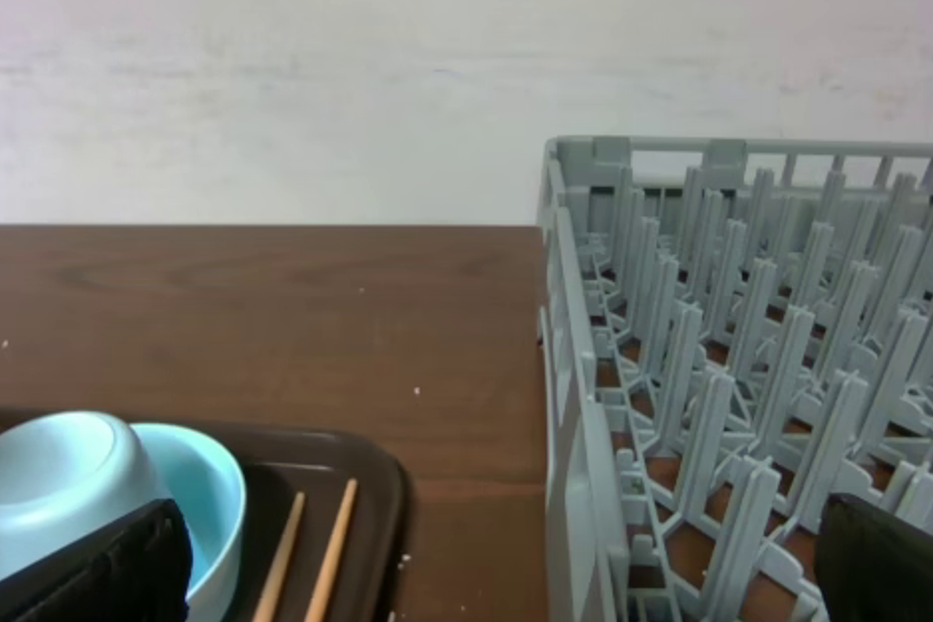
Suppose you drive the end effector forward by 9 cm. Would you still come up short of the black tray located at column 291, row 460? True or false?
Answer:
true
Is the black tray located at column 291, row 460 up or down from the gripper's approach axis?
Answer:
down
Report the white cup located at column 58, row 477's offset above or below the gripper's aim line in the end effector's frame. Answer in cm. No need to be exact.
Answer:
6 cm down
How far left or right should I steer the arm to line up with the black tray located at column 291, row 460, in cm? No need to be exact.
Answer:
10 cm to the left
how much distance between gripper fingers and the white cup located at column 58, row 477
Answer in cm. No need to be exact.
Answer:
18 cm
